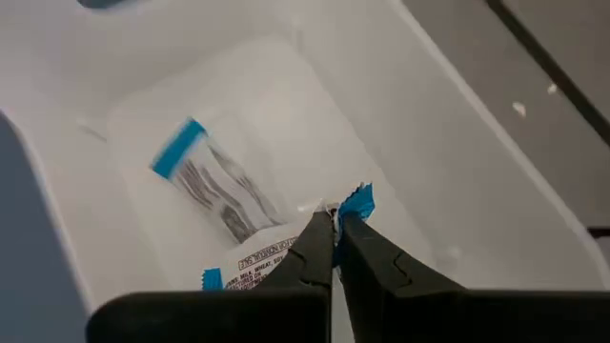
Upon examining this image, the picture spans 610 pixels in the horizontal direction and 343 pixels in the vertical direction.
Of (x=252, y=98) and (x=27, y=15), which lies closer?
(x=27, y=15)

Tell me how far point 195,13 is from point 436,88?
0.118 meters

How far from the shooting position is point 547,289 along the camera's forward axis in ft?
0.310

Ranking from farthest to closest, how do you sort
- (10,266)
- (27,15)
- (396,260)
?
(10,266) > (27,15) > (396,260)

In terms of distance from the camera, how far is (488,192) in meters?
0.102

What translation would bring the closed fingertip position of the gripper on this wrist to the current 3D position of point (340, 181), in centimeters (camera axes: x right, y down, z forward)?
(0.7, -1.5, 5.2)

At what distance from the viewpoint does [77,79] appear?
5.36 inches

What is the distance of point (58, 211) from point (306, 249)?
3.54 inches

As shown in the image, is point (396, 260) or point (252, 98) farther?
point (252, 98)

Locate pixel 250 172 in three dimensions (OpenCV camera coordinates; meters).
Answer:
(-0.028, 0.000, 0.152)

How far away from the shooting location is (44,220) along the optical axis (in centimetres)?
15.3

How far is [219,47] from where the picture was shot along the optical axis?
0.173 meters

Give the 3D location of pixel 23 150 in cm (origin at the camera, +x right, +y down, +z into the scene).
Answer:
(-15.1, -1.3, 16.3)

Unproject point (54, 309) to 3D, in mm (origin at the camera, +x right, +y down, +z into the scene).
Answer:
(-117, 63, 142)

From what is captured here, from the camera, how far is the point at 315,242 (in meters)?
0.080

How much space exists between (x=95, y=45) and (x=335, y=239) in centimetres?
13.6

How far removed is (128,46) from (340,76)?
10.4cm

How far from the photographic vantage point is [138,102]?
0.541 ft

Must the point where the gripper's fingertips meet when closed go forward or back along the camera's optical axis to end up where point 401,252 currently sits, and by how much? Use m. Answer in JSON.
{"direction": "back", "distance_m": 0.033}

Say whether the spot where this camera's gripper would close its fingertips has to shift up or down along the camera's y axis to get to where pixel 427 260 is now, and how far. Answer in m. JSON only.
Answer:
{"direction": "down", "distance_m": 0.022}

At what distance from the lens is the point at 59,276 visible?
0.146 m

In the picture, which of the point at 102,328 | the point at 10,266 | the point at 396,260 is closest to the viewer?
the point at 102,328

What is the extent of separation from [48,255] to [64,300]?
23mm

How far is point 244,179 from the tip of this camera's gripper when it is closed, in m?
0.056

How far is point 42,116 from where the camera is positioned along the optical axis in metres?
0.119

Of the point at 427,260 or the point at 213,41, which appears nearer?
the point at 427,260
